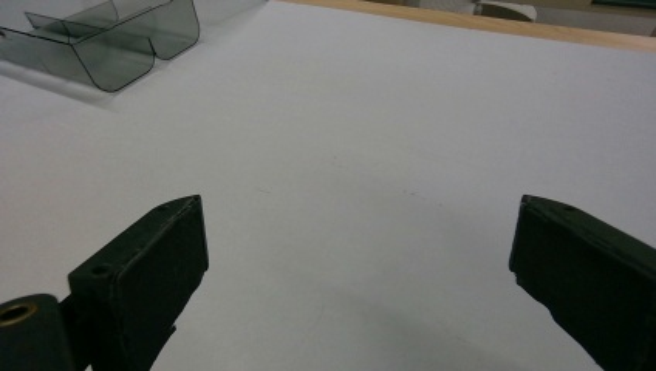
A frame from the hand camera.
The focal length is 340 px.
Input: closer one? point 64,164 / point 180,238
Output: Point 180,238.
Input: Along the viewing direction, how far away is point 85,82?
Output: 28.3 centimeters.
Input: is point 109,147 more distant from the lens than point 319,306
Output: Yes.
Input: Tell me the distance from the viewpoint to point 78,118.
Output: 24.9 centimeters.
